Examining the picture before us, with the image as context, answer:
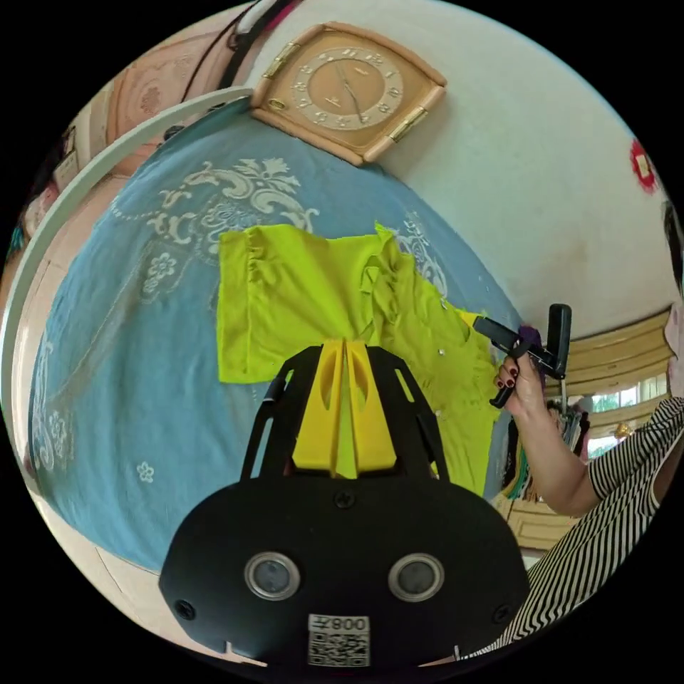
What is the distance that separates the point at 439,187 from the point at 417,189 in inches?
3.03

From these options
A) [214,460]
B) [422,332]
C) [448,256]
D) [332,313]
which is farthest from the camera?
[448,256]

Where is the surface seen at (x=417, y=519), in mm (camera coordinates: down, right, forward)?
(47, 20, 40)

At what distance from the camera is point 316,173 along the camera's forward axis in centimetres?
34.1

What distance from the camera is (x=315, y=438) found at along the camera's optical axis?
0.225 feet

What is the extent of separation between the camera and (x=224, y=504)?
1.65 inches

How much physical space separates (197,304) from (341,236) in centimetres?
27.3

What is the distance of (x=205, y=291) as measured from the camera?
0.213m

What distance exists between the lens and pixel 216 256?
22.4 centimetres

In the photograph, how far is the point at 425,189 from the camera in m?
0.541

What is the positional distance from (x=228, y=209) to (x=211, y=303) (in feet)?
0.538

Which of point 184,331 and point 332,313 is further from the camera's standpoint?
point 332,313

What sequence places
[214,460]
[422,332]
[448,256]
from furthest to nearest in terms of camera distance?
[448,256] > [422,332] > [214,460]

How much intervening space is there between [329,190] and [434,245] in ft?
1.173

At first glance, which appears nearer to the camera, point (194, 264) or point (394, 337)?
point (194, 264)

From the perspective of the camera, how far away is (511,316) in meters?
0.894

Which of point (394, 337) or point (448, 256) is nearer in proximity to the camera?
point (394, 337)

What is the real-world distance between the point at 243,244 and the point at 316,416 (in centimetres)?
26.9

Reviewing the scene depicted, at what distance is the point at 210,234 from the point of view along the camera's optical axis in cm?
22.0

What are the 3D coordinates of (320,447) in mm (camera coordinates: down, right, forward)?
(35, -9, 66)

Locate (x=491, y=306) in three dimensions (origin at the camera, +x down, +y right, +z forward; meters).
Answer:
(-0.177, 0.622, 0.714)

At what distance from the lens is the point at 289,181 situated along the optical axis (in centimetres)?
30.4

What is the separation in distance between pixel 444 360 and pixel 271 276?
16.18 inches
